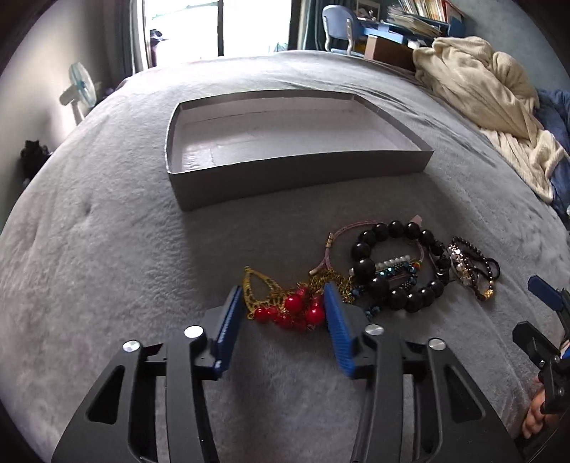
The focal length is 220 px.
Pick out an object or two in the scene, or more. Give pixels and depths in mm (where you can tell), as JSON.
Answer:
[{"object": "empty grey box", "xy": [303, 175], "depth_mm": 178}, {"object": "cream blanket", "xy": [481, 89]}, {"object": "small blue bead string", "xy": [395, 271]}]

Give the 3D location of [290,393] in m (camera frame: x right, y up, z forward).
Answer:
(0.003, -0.079, 0.089)

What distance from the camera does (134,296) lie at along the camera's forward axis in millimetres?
114

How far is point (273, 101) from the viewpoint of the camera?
28.9cm

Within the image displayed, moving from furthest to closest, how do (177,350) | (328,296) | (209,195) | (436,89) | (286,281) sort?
(436,89), (209,195), (286,281), (328,296), (177,350)

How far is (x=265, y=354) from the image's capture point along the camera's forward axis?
103mm

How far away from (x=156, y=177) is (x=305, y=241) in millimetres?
162

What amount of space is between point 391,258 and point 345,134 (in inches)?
7.78

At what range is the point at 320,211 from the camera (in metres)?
0.176

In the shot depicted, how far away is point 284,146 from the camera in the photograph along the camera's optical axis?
234 millimetres

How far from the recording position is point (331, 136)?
263 mm

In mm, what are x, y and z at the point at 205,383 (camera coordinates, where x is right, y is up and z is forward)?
(-40, -75, 88)

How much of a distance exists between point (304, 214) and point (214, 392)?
138 millimetres

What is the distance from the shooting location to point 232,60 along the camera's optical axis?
634 millimetres

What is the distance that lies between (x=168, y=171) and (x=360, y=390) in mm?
181

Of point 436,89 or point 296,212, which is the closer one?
point 296,212

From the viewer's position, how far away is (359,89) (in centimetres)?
44.8
